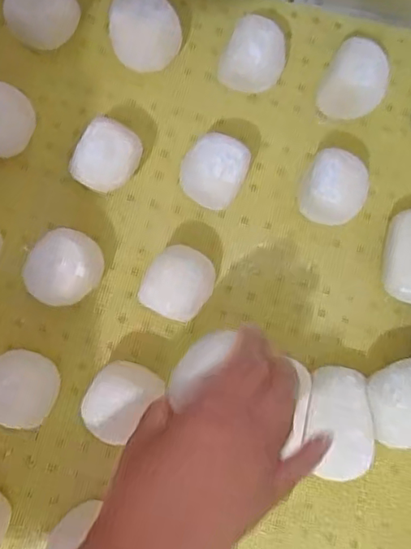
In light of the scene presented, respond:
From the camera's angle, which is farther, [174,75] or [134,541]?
[174,75]

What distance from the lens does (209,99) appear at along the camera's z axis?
481 mm

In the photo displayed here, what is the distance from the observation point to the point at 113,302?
0.47 metres

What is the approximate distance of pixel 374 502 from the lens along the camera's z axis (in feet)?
1.50

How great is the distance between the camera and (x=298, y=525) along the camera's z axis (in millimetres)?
452

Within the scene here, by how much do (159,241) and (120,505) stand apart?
22.9 centimetres

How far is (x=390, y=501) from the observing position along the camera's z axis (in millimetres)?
458

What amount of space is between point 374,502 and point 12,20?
1.600ft

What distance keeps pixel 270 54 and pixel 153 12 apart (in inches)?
4.11

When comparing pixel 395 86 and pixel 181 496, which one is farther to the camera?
pixel 395 86

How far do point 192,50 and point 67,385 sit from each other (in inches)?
12.17

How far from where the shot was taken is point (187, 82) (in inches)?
18.97

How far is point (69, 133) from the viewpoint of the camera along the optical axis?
0.48 meters

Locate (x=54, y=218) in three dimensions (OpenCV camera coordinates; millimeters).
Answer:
(-131, -50, 479)

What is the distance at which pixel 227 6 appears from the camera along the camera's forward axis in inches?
19.04

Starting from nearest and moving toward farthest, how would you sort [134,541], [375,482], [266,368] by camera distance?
[134,541] → [266,368] → [375,482]

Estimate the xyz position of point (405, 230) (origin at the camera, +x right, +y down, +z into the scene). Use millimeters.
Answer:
(160, -36, 441)

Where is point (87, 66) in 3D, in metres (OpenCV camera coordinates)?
(-0.107, -0.189, 0.483)

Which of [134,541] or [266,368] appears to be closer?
[134,541]

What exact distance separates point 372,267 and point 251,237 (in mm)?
104

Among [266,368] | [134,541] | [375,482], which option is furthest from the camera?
[375,482]

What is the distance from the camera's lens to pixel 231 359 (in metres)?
0.34

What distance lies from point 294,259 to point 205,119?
14.5cm
